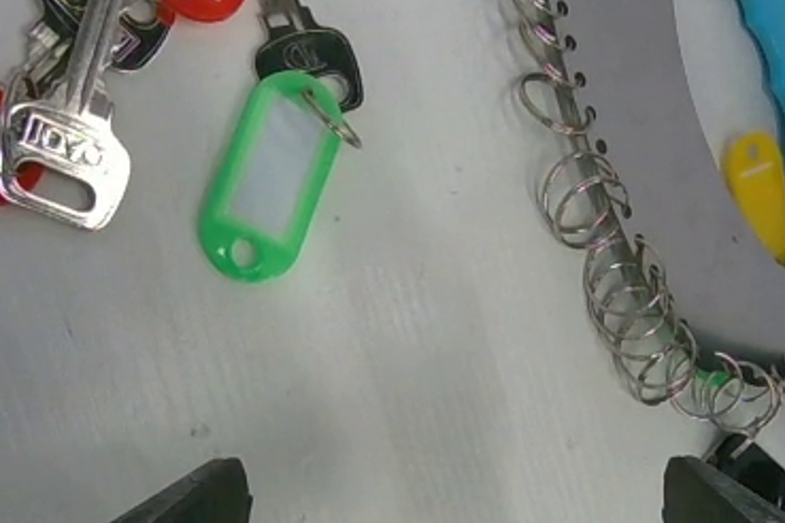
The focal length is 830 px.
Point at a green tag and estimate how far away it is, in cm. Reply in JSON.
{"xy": [264, 194], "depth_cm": 18.0}
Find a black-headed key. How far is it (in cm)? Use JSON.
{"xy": [303, 45], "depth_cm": 18.4}
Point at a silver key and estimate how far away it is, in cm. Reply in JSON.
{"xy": [56, 130], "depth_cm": 15.3}
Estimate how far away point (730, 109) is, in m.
0.275
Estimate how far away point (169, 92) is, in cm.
16.9
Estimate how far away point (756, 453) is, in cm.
27.2
